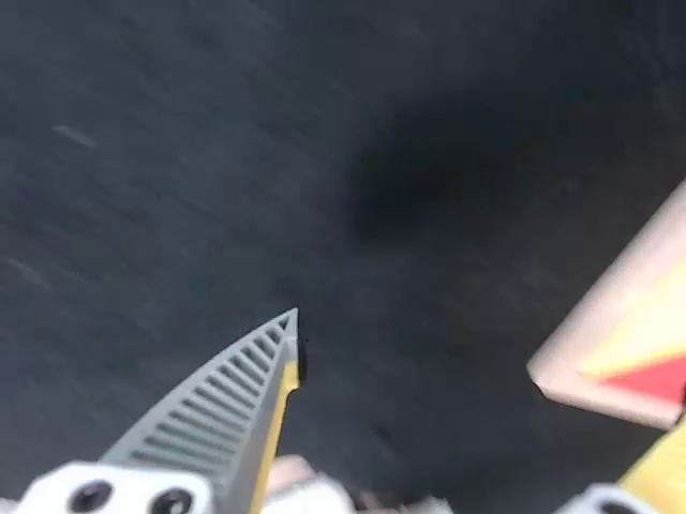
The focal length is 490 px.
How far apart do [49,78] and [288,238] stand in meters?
0.070

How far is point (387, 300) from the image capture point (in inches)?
6.14

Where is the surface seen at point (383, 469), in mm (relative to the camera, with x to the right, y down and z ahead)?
(23, 96, 215)

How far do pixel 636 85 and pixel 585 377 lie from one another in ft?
0.354

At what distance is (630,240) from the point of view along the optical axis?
0.142 m

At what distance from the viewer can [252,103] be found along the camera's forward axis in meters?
0.117

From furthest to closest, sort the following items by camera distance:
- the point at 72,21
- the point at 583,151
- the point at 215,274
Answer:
the point at 215,274, the point at 583,151, the point at 72,21

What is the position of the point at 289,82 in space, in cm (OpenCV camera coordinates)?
(-1.0, -3.9, 11.4)

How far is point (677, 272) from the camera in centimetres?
14.9

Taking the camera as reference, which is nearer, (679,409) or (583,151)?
(583,151)

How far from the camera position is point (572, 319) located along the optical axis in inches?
6.36

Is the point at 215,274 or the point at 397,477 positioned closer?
the point at 215,274

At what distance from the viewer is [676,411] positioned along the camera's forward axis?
191 millimetres

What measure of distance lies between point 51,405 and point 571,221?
192mm

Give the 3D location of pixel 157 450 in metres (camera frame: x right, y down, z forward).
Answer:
(-0.029, 0.033, 0.082)

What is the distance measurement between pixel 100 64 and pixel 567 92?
10.8 cm

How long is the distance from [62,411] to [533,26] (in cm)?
20.1

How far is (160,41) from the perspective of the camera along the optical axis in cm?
10.8

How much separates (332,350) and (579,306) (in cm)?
8.2

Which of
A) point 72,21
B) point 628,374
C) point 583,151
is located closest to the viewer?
point 72,21

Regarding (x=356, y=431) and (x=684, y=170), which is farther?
(x=356, y=431)

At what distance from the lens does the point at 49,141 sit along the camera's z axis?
123 mm

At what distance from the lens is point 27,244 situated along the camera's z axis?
0.466 feet
